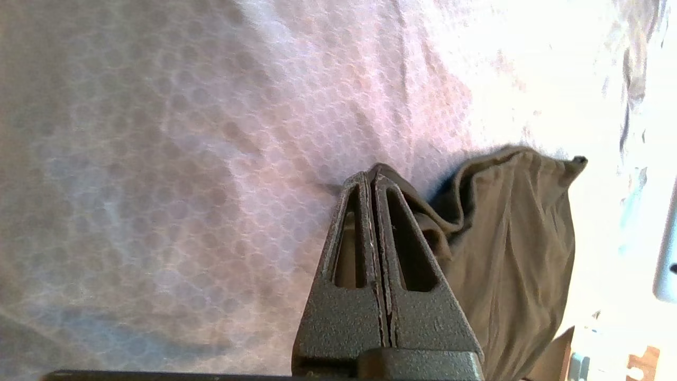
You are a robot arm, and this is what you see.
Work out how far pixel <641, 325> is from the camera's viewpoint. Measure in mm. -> 1052 mm.
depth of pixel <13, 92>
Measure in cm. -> Maybe 9.8 cm.
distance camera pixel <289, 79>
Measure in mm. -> 145 mm.
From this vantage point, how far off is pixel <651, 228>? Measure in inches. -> Close to 40.0 in.
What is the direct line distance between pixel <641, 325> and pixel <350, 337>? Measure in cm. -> That's roughly 140.7 cm.
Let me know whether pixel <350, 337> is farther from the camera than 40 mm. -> Yes.
